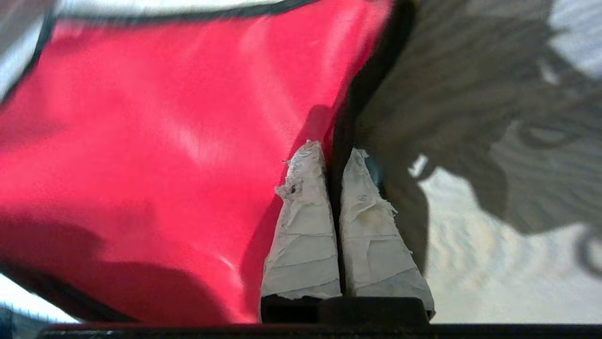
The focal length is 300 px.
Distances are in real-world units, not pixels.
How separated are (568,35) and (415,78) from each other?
0.276ft

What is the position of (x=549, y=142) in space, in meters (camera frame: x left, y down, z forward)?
(-0.162, -0.020, 0.195)

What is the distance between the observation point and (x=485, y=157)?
210mm

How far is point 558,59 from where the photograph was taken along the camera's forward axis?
0.578 ft

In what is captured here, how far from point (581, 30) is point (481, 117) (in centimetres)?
6.6

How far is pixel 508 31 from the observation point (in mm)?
178

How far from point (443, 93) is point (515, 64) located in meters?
0.043

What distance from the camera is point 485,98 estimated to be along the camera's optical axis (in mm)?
197

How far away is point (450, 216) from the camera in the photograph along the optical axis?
0.743 feet

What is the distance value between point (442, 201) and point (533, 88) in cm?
9.2

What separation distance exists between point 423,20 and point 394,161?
0.309 ft

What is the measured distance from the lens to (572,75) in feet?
0.581

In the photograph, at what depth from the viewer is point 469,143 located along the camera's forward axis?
0.209m

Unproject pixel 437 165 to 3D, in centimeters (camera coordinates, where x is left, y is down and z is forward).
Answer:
(-9.8, -0.5, 21.8)

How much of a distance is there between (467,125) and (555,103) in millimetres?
50

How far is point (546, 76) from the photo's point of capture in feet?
0.594

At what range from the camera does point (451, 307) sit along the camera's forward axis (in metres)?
0.249

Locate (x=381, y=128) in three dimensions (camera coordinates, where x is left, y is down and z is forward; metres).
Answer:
(-0.057, -0.031, 0.215)
